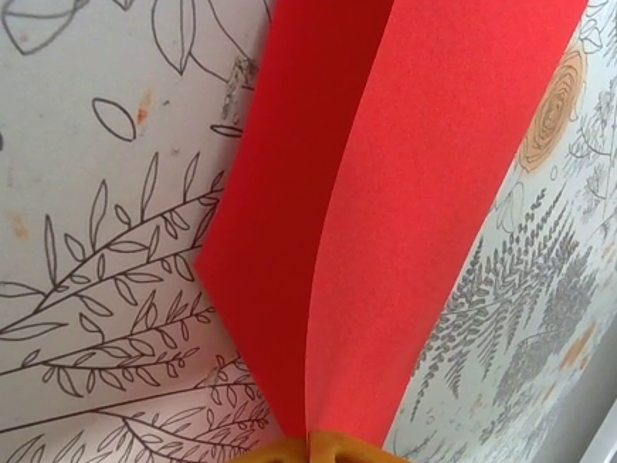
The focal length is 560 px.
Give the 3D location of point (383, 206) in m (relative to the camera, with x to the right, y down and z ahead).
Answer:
(0.014, -0.005, 0.108)

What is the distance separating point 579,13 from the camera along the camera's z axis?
157 mm

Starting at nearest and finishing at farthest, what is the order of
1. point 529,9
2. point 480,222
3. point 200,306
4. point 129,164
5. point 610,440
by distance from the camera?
point 129,164 < point 200,306 < point 529,9 < point 480,222 < point 610,440

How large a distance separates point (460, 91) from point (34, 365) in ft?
0.304

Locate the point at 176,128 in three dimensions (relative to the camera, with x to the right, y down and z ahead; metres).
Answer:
(-0.018, -0.014, 0.076)

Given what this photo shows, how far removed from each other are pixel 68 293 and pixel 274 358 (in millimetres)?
34

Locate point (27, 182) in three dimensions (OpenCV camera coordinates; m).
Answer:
(-0.032, -0.006, 0.063)

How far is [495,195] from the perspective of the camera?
0.538 feet

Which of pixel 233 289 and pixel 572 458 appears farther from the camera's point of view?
pixel 572 458

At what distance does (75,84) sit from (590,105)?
19.6cm

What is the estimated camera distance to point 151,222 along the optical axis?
0.079 metres

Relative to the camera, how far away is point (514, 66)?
0.439ft

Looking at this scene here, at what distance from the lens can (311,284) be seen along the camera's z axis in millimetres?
84

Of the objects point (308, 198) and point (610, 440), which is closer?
point (308, 198)

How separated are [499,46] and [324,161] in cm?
6.5

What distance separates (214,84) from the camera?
0.077 meters

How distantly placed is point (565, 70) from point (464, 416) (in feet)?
0.562

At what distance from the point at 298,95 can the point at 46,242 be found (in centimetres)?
3.9

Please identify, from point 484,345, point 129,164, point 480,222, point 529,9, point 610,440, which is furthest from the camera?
point 610,440

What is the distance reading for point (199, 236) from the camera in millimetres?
87

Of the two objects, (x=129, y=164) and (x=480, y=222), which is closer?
(x=129, y=164)

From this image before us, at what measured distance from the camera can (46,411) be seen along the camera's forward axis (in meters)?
0.079

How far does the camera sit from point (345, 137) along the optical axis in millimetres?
78
